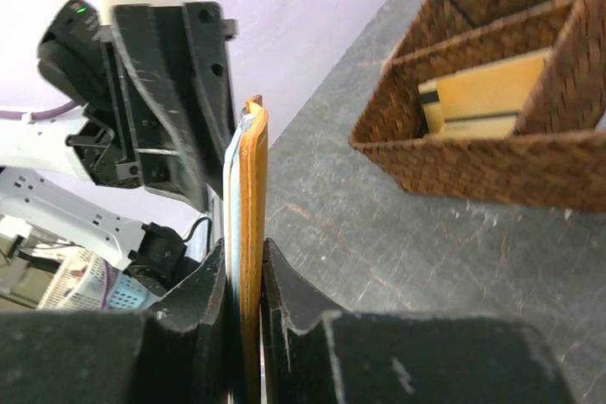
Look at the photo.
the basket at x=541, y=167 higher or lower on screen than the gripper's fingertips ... higher
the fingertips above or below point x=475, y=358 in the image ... above
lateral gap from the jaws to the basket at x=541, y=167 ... 15.7 cm right
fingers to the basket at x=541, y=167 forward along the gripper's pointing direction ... 5.5 cm
